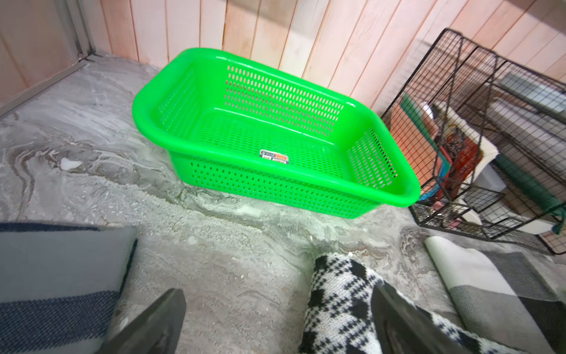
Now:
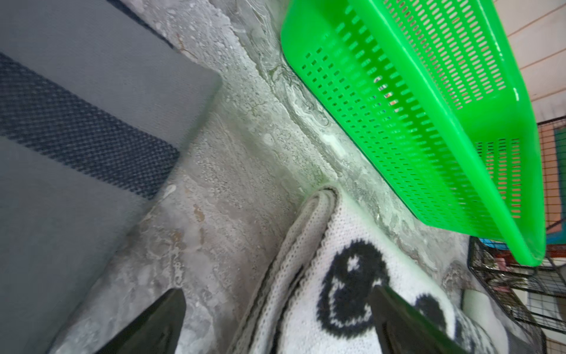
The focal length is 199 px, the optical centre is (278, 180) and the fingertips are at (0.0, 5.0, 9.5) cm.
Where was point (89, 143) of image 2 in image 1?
[49, 325]
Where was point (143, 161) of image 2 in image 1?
[90, 314]
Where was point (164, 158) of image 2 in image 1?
[105, 302]
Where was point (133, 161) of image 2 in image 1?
[84, 318]
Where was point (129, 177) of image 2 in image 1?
[82, 330]
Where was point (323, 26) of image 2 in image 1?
[185, 161]
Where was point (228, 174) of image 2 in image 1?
[168, 283]
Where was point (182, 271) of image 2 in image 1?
out of view
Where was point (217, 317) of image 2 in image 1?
out of view
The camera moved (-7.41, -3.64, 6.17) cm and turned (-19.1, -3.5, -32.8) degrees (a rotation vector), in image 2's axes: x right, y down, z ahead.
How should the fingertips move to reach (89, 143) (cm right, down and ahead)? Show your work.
Same point in image 1: (49, 325)
Lens distortion: small, but non-square pixels can throw off triangulation
Estimated depth: about 9.5 cm
Right of the camera = (x - centre x) * depth / focal length = (89 - 278) * 9.5 / 199 = -9.0 cm
Down from the camera = (y - centre y) * depth / focal length = (143 - 180) * 9.5 / 199 = -1.8 cm
Offset = (right, down, depth) - fingertips = (-9.0, -1.8, 9.5) - (0.0, 5.0, 9.5) = (-9.0, -6.8, 0.0) cm
Between the fingers? no
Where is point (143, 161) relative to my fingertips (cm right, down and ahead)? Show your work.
Same point in image 1: (90, 314)
Lens distortion: small
Corrected for the turn = (90, 314) rotated by (19.1, 3.5, 32.8) degrees = (103, 132)
Disparity in x = 103 - 143 = -40 px
Pixels from centre = 103 - 278 = -175 px
Depth = (focal length * move right - pixels from centre * move ahead) / disparity = (199 * (-7.41) - (-175) * 6.17) / (-40) = (-1474.59 - (-1079.75)) / (-40) = -394.84 / (-40) = 9.9 cm
Right of the camera = (x - centre x) * depth / focal length = (143 - 278) * 9.9 / 199 = -6.7 cm
Down from the camera = (y - centre y) * depth / focal length = (161 - 180) * 9.9 / 199 = -0.9 cm
Offset = (right, down, depth) - fingertips = (-6.7, -0.9, 9.9) - (0.0, 5.0, 9.5) = (-6.7, -5.9, 0.4) cm
Between the fingers? no
